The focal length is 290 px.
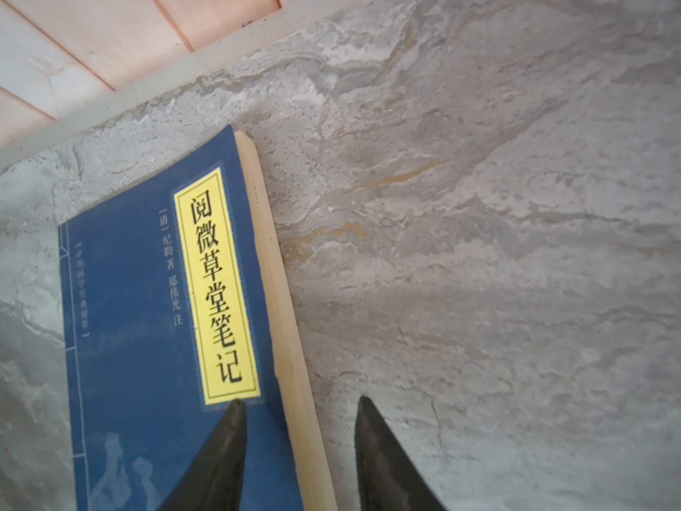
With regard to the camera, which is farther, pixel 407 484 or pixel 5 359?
pixel 5 359

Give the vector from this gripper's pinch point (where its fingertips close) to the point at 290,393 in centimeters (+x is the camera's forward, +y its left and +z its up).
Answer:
(1.2, 0.7, 0.1)

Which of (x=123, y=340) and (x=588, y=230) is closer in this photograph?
(x=588, y=230)

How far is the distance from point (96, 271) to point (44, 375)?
7.4 centimetres

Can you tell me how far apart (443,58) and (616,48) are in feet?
0.189

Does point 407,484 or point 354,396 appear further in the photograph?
point 354,396

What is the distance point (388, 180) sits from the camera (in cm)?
12.8

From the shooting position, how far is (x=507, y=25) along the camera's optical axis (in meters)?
0.127

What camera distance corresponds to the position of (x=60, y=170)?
0.172 metres

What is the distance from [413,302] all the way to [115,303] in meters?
0.150

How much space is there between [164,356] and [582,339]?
16.8 cm

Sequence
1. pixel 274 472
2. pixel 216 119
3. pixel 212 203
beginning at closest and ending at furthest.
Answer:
pixel 274 472 → pixel 212 203 → pixel 216 119

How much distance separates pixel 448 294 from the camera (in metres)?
0.119

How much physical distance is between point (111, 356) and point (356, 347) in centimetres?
12.8

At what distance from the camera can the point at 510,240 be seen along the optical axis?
11.7 centimetres

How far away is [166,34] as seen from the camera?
0.163 meters

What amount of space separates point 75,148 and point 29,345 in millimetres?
124

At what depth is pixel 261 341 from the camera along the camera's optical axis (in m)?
0.112

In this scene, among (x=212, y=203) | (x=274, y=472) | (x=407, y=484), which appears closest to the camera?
(x=407, y=484)

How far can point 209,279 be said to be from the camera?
0.124 metres

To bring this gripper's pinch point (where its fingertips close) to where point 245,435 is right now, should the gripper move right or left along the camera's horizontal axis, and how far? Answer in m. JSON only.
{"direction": "left", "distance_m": 0.018}

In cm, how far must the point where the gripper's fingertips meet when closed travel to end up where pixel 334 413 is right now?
2.9

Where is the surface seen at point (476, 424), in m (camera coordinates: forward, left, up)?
(0.112, -0.048, -0.057)

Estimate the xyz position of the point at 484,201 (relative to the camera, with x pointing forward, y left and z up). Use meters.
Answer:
(0.120, -0.055, 0.020)

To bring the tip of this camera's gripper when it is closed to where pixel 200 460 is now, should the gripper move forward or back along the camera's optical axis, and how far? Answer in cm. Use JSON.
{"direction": "back", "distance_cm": 3.0}

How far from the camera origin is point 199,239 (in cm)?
12.8

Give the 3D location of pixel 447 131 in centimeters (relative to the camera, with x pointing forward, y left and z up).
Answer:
(12.6, -4.4, 4.9)
